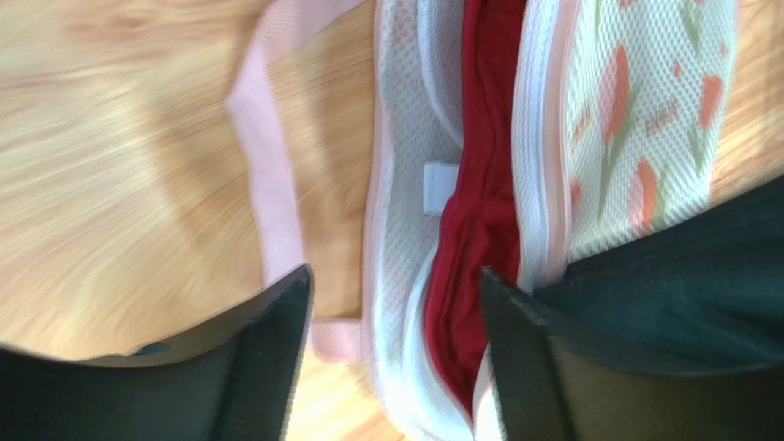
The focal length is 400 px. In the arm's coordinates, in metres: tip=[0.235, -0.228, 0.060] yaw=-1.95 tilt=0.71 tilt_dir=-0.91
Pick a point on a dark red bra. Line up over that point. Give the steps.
Dark red bra: at (478, 211)
Spot straight below the gripper: (354, 236)
Gap right in the picture ≈ 0.052 m
Gap up in the picture ≈ 0.014 m
Picture right, in the arm's axes = (cos(yaw), sin(yaw)) = (cos(-1.95), sin(-1.95)) = (-0.370, -0.929)
Picture up, in the arm's axes = (-sin(yaw), cos(yaw)) = (0.929, -0.370)
Move = gap right × picture right + gap up × picture up = 0.052 × (-0.370, -0.929) + 0.014 × (0.929, -0.370) = (-0.006, -0.053) m
Goal = tip + move = (0.235, -0.228) + (-0.006, -0.053) = (0.229, -0.281) m
Length of the move = √((-0.006)² + (-0.053)²) = 0.053 m
Lined up already (within 0.02 m)? 0.053 ≥ 0.02, so no
